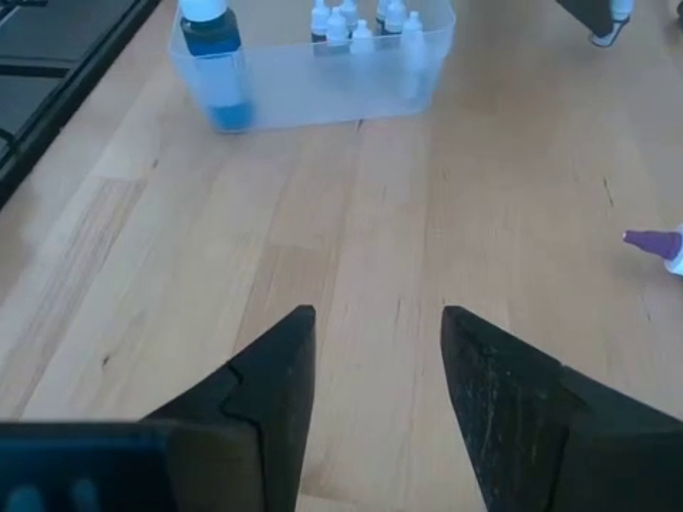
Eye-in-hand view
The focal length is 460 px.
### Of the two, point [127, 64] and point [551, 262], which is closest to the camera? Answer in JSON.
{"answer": "point [551, 262]"}

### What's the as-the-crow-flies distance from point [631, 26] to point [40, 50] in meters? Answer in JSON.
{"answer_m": 2.272}

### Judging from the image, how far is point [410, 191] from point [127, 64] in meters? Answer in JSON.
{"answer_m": 0.287}

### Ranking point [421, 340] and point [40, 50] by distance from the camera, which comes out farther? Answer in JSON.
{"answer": "point [40, 50]"}

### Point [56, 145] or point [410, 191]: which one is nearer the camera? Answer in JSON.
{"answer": "point [410, 191]"}

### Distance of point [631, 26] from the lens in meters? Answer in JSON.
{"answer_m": 0.398}

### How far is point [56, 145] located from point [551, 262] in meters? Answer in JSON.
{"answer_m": 0.355}

